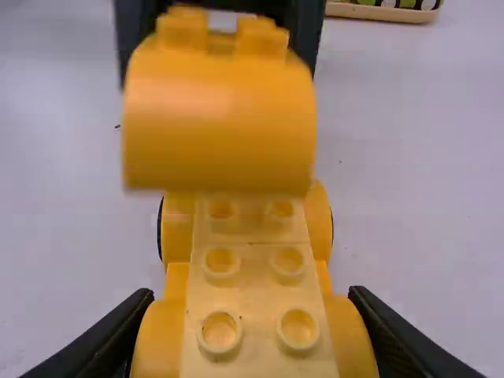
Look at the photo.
The gap from the gripper tips to the curved yellow block at (219, 116) is around 0.063 m.
